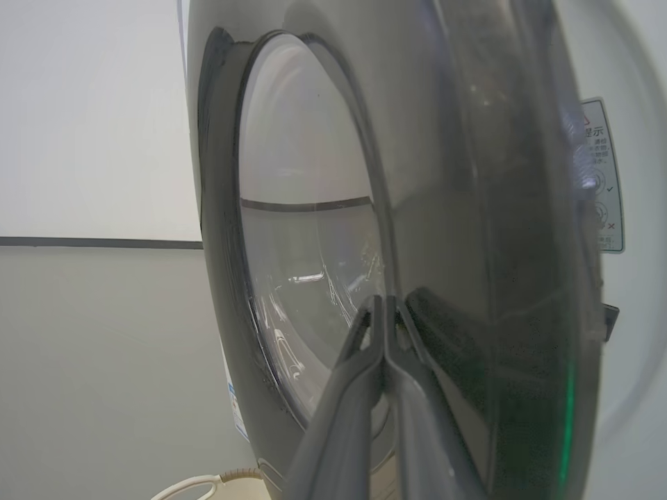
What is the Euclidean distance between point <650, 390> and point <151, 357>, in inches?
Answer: My estimate is 37.5 inches.
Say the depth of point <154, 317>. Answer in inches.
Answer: 40.0 inches or so.
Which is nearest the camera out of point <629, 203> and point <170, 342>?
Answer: Should be point <629, 203>.
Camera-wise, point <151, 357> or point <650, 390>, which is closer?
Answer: Point <650, 390> is closest.
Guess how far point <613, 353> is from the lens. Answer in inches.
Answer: Around 6.1 inches.
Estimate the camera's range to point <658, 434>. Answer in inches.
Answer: Approximately 5.3 inches.
